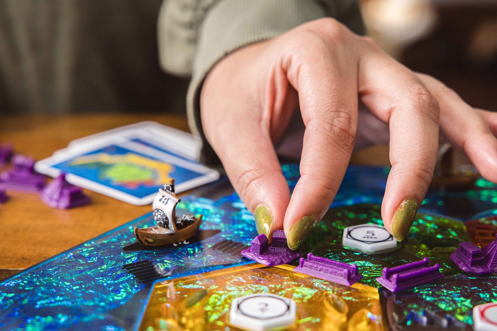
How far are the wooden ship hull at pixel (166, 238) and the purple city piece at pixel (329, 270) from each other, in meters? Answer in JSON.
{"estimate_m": 0.063}

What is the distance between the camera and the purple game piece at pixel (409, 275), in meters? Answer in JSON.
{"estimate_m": 0.211}

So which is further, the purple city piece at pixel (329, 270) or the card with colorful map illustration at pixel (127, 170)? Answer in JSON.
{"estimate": "card with colorful map illustration"}

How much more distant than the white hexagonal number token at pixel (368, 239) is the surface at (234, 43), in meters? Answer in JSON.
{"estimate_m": 0.081}

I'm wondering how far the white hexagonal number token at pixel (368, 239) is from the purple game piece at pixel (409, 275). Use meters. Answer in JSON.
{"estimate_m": 0.031}

